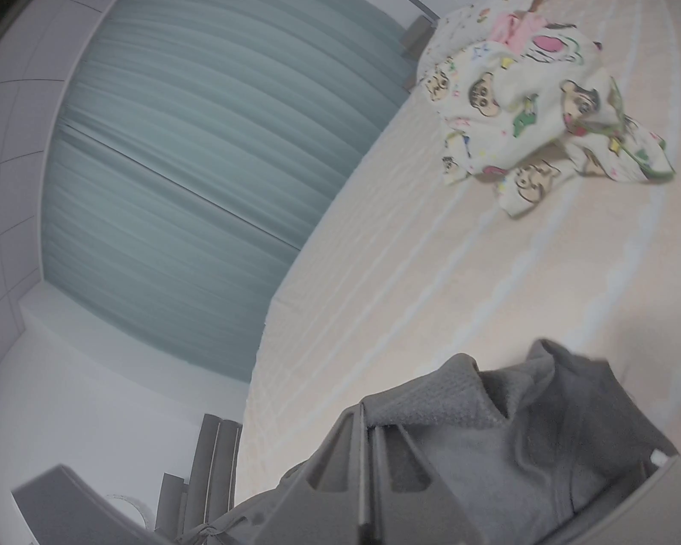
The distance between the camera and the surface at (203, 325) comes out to 1.79 m.
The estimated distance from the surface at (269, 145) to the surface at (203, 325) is 1.57 m.
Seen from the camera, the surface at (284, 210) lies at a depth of 1.47 m.
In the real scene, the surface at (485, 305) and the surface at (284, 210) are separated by 1.46 m, point to point.
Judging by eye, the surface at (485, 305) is 0.17 m from the camera.
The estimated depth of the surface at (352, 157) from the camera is 1.37 m.
